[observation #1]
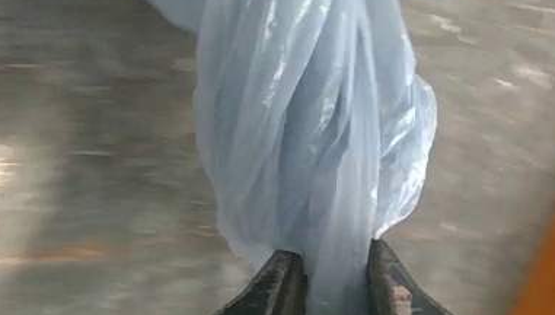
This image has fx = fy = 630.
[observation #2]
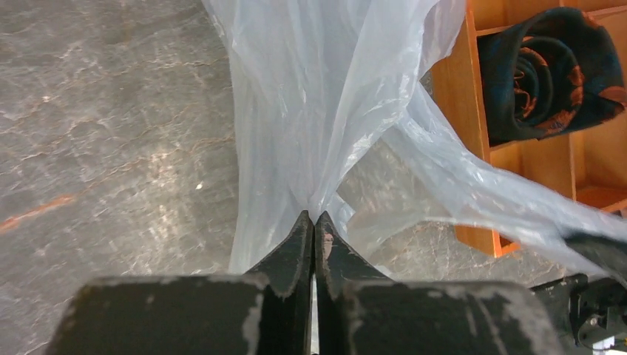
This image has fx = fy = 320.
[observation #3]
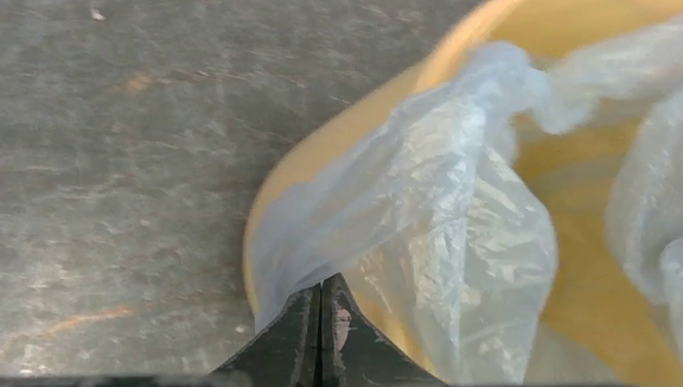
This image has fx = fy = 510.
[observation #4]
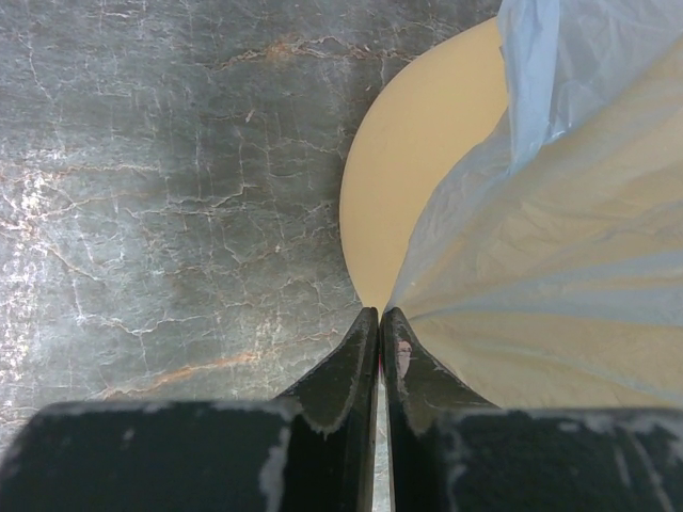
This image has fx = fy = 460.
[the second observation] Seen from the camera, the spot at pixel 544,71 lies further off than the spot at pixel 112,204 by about 0.03m.
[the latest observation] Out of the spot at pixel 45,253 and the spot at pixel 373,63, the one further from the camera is the spot at pixel 373,63.
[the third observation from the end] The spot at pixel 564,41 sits 0.23m from the camera.
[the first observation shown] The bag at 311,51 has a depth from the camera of 0.13m.
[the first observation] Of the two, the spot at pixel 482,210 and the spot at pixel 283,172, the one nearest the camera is the spot at pixel 283,172.
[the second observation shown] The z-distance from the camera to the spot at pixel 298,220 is 0.13m.
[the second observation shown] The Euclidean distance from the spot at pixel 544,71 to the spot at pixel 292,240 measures 0.26m.
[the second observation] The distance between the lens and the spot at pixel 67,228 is 0.21m.
